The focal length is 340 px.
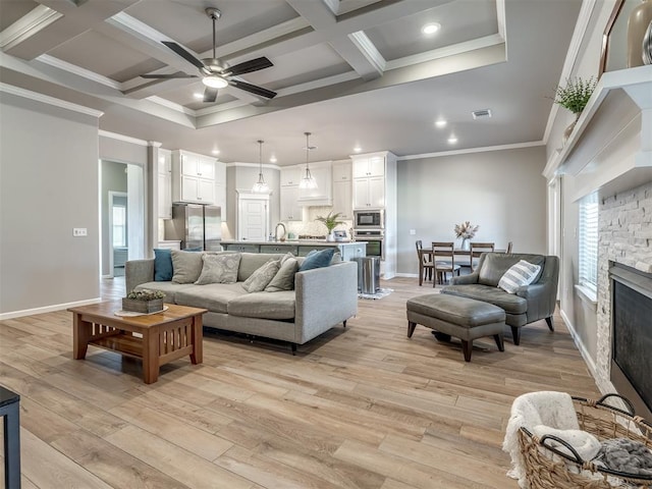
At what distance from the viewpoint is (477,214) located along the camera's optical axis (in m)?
7.16

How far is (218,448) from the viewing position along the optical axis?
171cm

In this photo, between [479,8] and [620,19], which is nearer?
[620,19]

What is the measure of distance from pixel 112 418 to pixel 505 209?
23.5ft

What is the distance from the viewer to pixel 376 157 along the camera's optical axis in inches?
289

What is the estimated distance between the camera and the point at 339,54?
3.55 metres

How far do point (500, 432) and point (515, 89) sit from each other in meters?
3.90

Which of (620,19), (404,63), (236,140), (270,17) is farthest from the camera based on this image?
(236,140)

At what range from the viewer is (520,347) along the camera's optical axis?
3.20 m

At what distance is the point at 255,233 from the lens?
348 inches

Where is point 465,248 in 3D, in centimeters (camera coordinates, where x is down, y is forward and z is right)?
(7, 673, 275)

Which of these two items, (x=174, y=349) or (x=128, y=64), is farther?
(x=128, y=64)

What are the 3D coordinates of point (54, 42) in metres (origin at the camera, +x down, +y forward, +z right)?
(-1.98, 3.33, -2.66)

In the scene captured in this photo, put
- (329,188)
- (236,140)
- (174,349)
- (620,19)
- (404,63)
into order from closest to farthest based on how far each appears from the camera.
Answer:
(620,19)
(174,349)
(404,63)
(236,140)
(329,188)

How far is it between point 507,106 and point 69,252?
6.40 metres

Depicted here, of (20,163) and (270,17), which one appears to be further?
(20,163)

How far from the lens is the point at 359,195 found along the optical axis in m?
7.58

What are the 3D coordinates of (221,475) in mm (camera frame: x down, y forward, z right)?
(1037, 1529, -469)

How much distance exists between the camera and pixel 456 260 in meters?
6.57

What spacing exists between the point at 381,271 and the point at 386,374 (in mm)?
4815

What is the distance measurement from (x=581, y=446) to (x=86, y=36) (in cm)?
485

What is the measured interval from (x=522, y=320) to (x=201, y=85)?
4.71 meters

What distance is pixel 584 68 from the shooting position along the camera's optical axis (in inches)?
119
